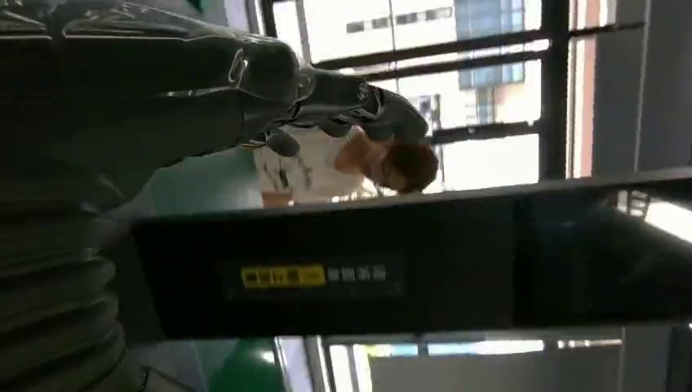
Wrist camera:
Q1. the depth at the point at column 393, row 200?
A1. The distance from the camera to the point at column 393, row 200 is 0.341 m.

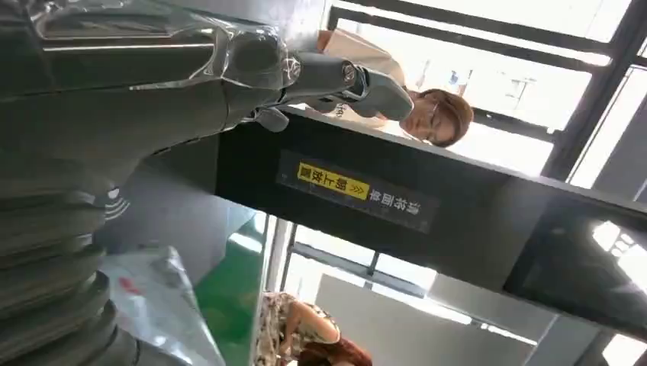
Q2. the depth at the point at column 123, row 195?
A2. The distance from the camera to the point at column 123, row 195 is 0.307 m.

